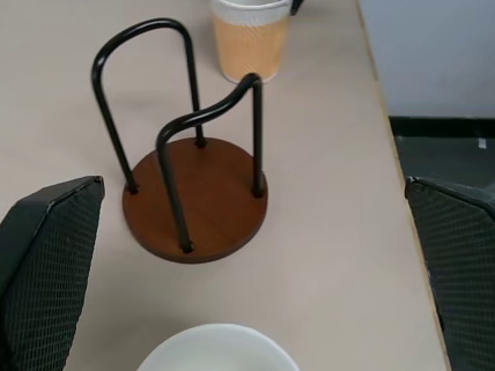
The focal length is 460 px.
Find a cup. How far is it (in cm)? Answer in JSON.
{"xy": [250, 15], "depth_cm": 34.3}
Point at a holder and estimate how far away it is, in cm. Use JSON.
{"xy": [207, 184], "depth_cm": 31.6}
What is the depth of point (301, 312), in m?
0.266
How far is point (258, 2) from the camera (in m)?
0.390
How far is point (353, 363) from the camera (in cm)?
24.6
